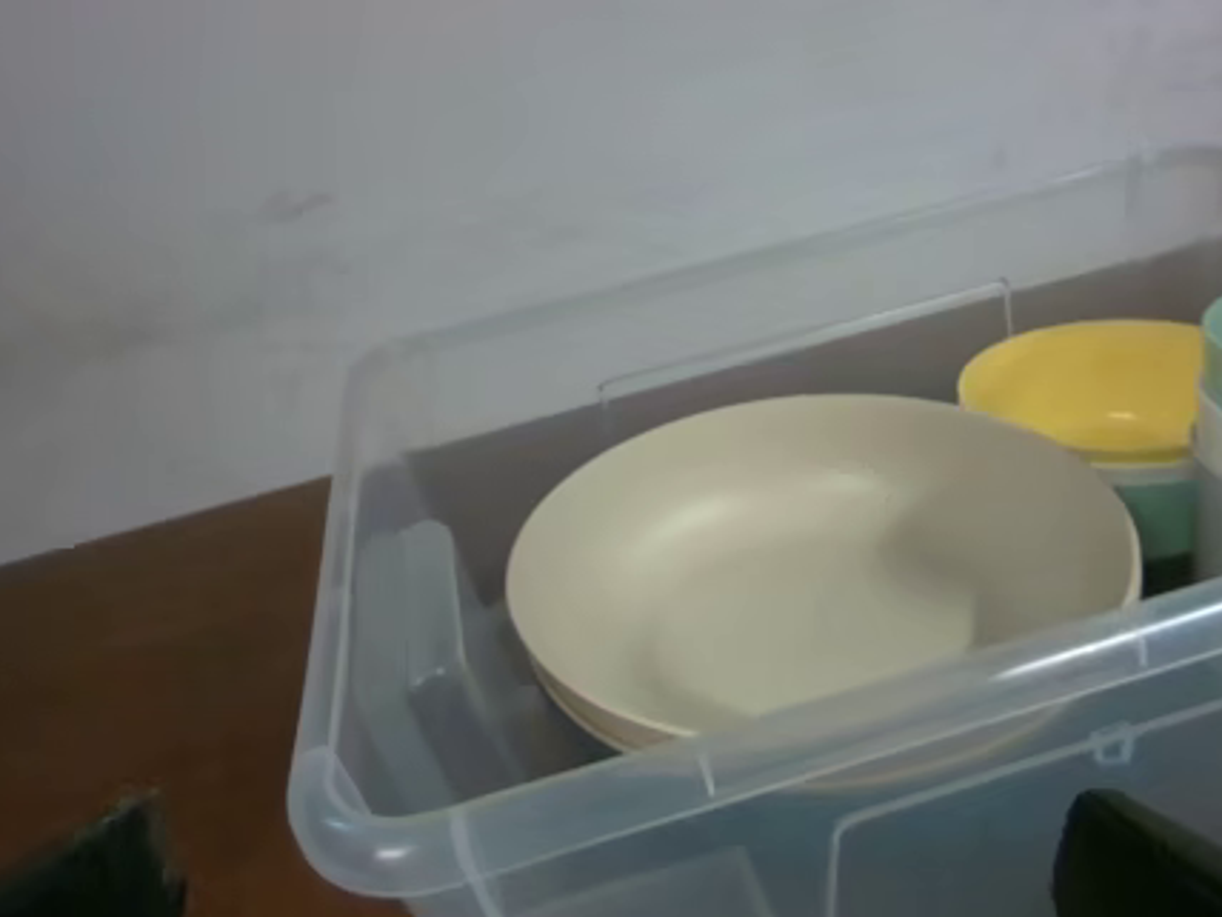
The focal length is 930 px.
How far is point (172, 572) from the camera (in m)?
0.541
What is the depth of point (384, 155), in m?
0.543
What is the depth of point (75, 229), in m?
0.529
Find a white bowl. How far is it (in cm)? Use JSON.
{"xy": [809, 541], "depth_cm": 38.4}
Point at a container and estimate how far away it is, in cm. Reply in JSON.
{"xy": [652, 887], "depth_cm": 17.4}
